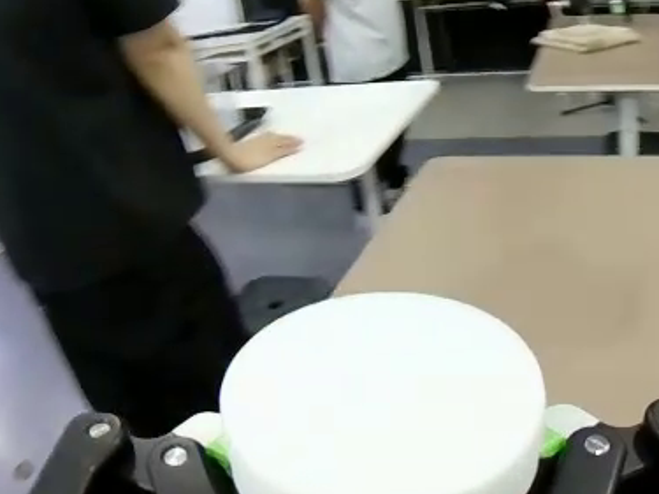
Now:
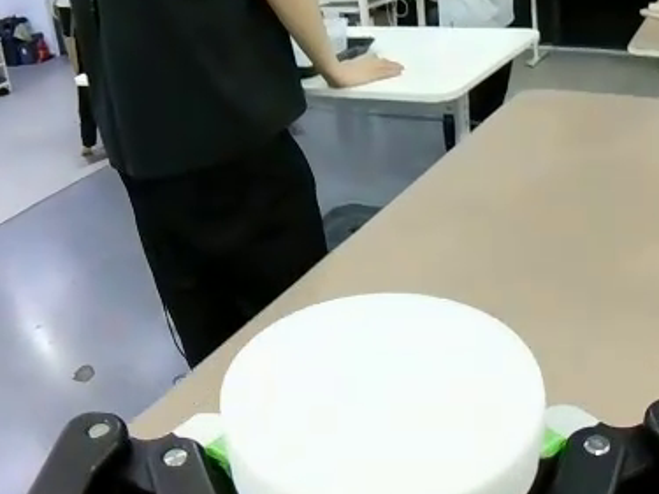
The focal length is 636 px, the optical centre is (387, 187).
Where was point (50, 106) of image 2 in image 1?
out of view
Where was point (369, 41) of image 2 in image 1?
[264, 110]
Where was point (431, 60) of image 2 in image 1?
[331, 129]
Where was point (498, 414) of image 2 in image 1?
on the gripper
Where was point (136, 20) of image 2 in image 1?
[16, 131]
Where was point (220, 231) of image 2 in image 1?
[132, 339]
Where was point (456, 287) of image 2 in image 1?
hidden
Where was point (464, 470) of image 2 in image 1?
on the gripper
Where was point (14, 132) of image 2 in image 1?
out of view
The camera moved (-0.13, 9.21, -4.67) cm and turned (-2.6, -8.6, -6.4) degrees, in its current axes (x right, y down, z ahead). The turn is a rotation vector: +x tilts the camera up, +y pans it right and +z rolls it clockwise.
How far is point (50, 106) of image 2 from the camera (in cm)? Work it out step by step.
In image 1: out of view, so can't triangulate
Depth by eye: about 545.3 cm
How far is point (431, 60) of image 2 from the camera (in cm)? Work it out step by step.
In image 1: (331, 129)
Lens distortion: small
Without the rotation = (331, 129) rotated by (2.6, 8.6, 6.4) degrees = (435, 99)
Disparity in y = 99 - 60 = 39 px
Pixels from centre = 99 - 187 = -88 px
Depth = (focal length * move down - pixels from centre * move ahead) / disparity = (636 * 9.21 - (-88) * (-4.67)) / 39 = (5857.56 - 410.96) / 39 = 5446.6 / 39 = 139.7 cm
